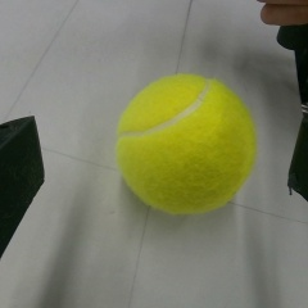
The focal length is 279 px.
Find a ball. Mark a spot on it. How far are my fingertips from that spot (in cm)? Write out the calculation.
Where the fingertips would meet: at (161, 141), depth: about 10.8 cm
Ball: at (186, 141), depth: about 10.9 cm
Ahead = object depth - fingertip depth = 10.9 - 10.8 = 0.1 cm
Right of the fingertips: about 1.0 cm
Down from the fingertips: about 0.0 cm
Total distance = sqrt(ahead^2 + right^2 + down^2) = sqrt(0.1^2 + 1.0^2 + 0.0^2) = 1.0 cm
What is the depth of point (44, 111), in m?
0.170
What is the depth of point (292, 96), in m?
0.231
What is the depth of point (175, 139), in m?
0.109
